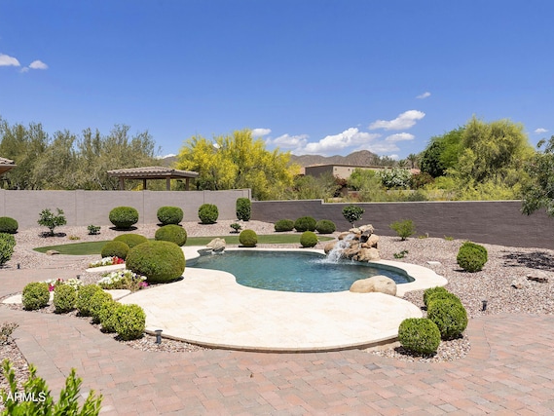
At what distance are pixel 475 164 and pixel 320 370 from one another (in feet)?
108

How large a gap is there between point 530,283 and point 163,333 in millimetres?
9587

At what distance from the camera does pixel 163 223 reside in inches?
1113

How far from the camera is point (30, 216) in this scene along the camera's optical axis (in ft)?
81.2

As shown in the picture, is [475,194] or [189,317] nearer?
[189,317]

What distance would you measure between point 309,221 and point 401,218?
6.55m

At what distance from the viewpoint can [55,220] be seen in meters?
22.7

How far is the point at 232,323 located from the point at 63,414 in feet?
16.7

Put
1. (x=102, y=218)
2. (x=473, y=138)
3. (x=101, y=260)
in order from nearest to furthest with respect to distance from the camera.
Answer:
(x=101, y=260)
(x=102, y=218)
(x=473, y=138)

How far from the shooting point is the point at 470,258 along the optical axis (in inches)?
477

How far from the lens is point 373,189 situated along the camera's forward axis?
2942cm

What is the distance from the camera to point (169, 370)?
5365 mm

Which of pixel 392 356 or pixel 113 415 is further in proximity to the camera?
pixel 392 356

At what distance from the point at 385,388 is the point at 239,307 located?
438cm

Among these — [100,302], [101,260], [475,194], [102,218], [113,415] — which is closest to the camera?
[113,415]

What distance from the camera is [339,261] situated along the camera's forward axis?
16.5 meters

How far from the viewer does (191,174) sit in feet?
105

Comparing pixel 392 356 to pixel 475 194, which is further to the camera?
pixel 475 194

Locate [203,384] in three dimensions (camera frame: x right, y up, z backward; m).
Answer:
(-0.94, -2.23, -4.93)

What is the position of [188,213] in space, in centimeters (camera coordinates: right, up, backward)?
(-692, -46, -3049)

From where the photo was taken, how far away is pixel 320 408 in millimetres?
4289

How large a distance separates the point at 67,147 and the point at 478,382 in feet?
135

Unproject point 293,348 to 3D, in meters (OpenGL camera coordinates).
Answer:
(0.26, -2.17, -5.99)
